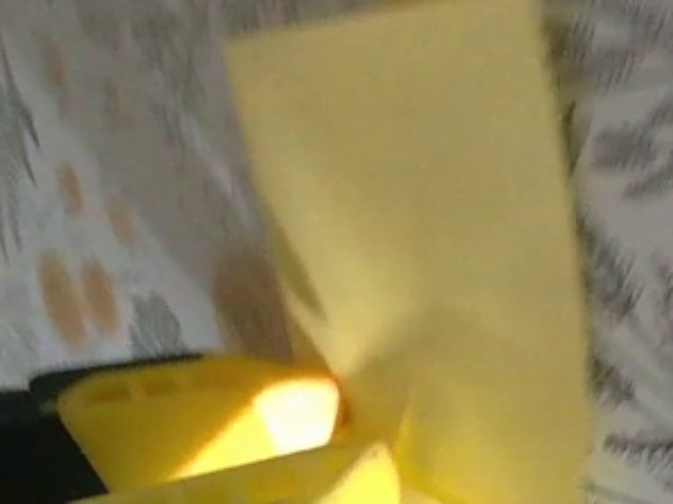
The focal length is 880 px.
Operator: Identify the one closer to the camera: the spot at (x=25, y=426) or the spot at (x=561, y=471).
(A) the spot at (x=561, y=471) (B) the spot at (x=25, y=426)
Robot: A
Operator: camera to the spot at (x=199, y=30) distance pls
(A) 341 mm (B) 235 mm (C) 497 mm
Robot: B
Operator: What depth does the camera see the spot at (x=3, y=372) at?
(A) 462 mm (B) 322 mm
Robot: A
Operator: The spot at (x=5, y=199) and the spot at (x=273, y=37): which of them is farther from the lens?
(A) the spot at (x=5, y=199) (B) the spot at (x=273, y=37)
Robot: A
